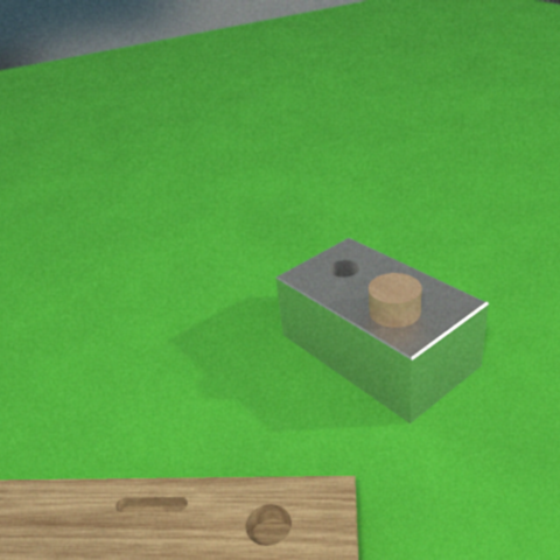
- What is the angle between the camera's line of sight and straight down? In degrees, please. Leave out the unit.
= 56
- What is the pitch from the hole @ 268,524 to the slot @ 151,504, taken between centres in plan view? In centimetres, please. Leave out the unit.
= 4
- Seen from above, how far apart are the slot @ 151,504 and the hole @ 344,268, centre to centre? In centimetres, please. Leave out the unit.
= 12
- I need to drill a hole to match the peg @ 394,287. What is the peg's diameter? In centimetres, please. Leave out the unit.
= 2
